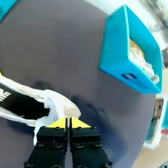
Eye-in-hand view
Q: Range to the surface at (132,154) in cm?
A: 51.7 centimetres
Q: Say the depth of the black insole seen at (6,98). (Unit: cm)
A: 18.5 centimetres
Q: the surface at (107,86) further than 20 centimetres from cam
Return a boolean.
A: true
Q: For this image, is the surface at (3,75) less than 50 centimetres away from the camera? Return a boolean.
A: true
